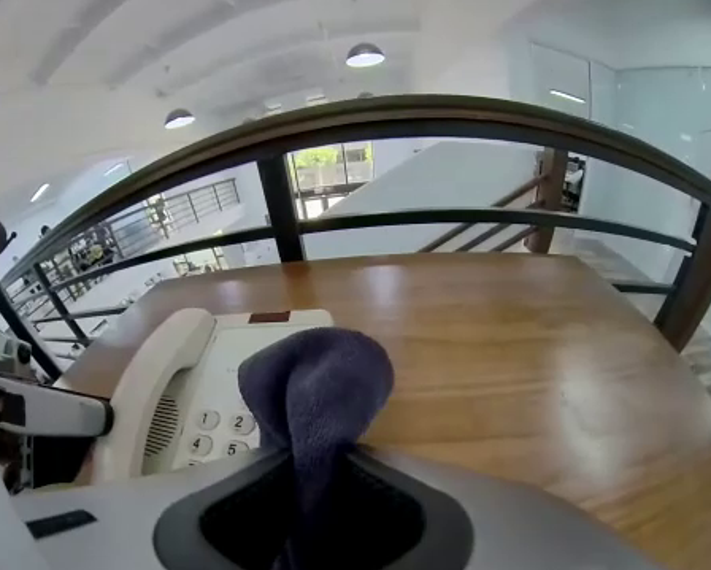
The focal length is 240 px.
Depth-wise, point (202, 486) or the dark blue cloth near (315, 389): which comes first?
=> point (202, 486)
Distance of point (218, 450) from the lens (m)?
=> 0.115
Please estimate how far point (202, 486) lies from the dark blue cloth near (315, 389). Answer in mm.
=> 56
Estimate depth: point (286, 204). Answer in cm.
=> 52.0
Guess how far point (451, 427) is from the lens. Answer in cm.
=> 17.0
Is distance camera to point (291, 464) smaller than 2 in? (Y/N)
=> N
